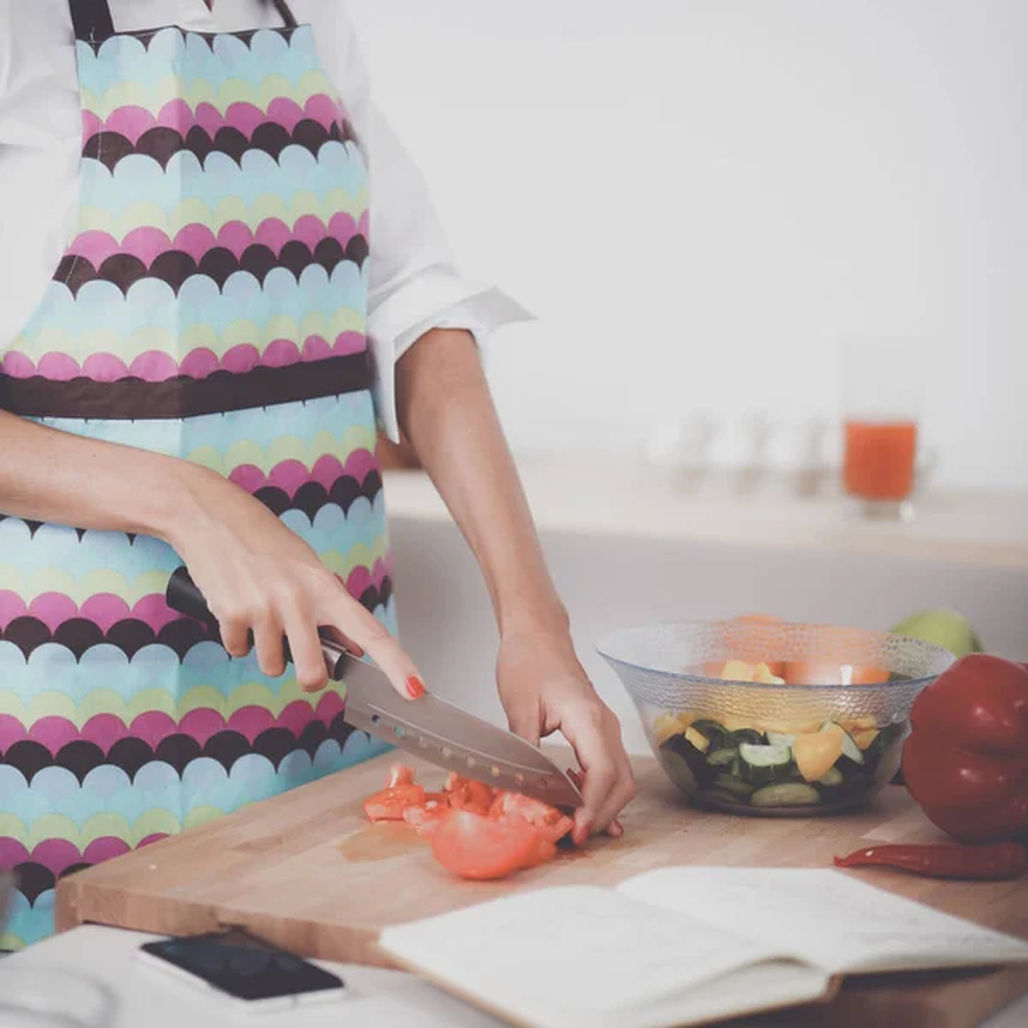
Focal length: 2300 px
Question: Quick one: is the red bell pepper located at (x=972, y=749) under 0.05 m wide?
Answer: no

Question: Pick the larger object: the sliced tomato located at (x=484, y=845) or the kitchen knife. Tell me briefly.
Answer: The kitchen knife.

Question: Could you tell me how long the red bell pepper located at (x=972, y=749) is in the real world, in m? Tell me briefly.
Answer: Around 0.11 m long.

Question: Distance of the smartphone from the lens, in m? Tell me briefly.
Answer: It's roughly 1.16 m from the lens.

